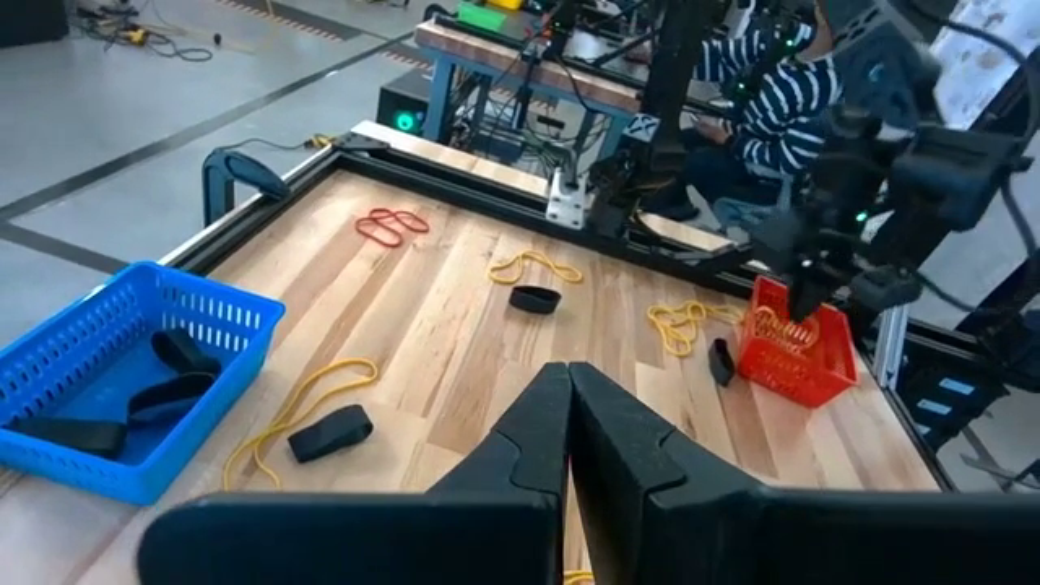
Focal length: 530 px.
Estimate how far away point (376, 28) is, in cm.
482.4
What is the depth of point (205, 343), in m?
0.40
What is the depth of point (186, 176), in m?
2.14
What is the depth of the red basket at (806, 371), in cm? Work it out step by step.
Real size ≈ 12.1 cm
Edges: (744, 322), (856, 373)
Size in the image = √((856 - 744)² + (373 - 322)²) = 123 px
Distance = focal length · real size / size in the image = 530 · 12.1 / 123 = 52.1 cm
